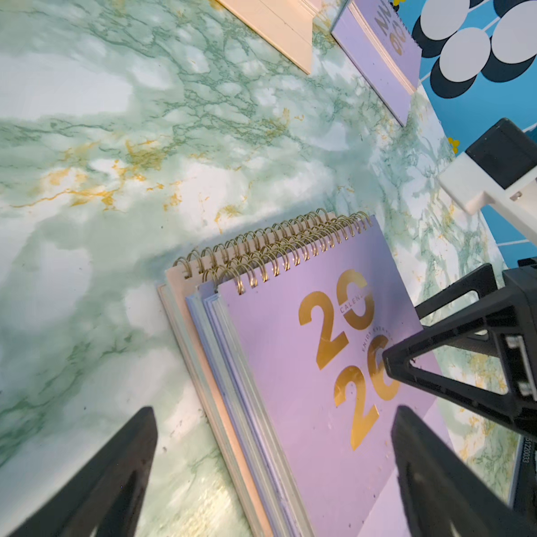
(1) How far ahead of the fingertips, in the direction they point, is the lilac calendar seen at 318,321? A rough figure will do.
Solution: 3 inches.
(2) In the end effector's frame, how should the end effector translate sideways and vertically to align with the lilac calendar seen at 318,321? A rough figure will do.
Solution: Move the gripper 1 inch to the right and 1 inch down.
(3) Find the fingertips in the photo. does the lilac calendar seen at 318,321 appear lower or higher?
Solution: In the photo, the lilac calendar seen at 318,321 appears higher than the fingertips.
